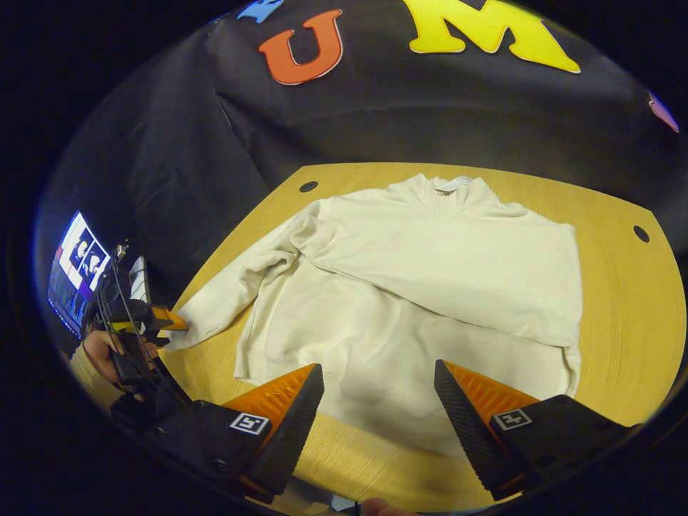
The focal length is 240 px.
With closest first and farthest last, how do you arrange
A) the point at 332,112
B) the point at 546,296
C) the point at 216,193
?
1. the point at 546,296
2. the point at 332,112
3. the point at 216,193

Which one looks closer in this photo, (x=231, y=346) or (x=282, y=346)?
(x=282, y=346)

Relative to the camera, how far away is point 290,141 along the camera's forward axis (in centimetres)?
68.4

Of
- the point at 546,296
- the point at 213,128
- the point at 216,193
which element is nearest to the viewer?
the point at 546,296

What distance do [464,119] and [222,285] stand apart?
2.195ft

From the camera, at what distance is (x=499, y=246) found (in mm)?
282

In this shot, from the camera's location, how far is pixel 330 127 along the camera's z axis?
572mm

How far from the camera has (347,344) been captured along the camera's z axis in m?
0.246

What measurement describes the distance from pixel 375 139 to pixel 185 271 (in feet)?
3.241

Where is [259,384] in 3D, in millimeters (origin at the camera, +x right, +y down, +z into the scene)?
(-123, 191, 253)

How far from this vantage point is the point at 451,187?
0.415 metres

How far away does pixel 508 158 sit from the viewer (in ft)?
1.292

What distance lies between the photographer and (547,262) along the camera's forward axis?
9.02 inches

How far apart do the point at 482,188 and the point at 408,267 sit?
270 millimetres

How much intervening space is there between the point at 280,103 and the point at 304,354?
767 millimetres

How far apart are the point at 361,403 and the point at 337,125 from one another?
0.702 meters

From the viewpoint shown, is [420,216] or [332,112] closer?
[420,216]

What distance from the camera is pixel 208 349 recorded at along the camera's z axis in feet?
1.122

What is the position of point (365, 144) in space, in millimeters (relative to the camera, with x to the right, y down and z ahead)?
(50, -363, 574)

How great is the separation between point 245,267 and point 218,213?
634 millimetres

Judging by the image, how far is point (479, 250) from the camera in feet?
0.952

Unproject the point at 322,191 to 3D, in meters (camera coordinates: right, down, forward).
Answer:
(-0.061, -0.196, 0.580)

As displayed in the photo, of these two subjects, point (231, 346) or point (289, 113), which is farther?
point (289, 113)
